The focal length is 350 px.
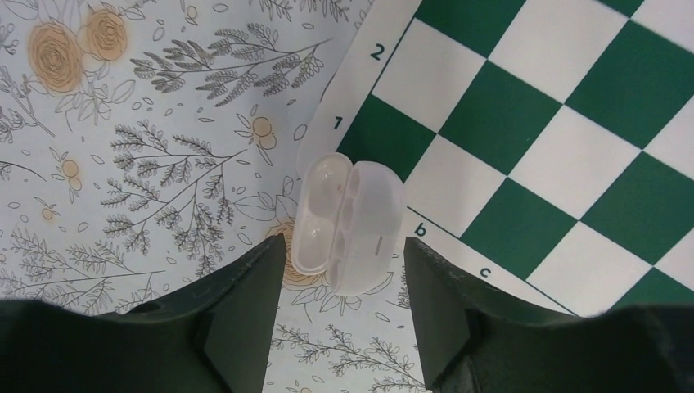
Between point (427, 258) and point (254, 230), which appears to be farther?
point (254, 230)

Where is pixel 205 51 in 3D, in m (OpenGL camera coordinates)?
(-0.074, 0.077, -0.181)

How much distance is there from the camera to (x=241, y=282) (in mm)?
93

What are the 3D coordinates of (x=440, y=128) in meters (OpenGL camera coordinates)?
(0.042, 0.033, -0.161)

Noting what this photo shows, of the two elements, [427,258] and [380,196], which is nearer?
[427,258]

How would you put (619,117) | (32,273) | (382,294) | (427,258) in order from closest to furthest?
1. (427,258)
2. (619,117)
3. (382,294)
4. (32,273)

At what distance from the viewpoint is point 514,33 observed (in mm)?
145

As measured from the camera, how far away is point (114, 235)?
0.742ft

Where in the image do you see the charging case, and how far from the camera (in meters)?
(348,225), 0.163 meters

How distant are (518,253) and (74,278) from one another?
0.942ft

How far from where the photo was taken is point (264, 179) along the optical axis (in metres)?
0.190

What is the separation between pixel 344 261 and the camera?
0.522 feet

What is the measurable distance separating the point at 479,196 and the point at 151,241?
195mm

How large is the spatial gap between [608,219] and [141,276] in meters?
0.265

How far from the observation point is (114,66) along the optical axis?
0.196m

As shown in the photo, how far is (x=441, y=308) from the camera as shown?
0.286 feet

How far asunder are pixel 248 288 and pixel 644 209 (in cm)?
16.4

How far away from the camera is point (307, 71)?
0.171 m
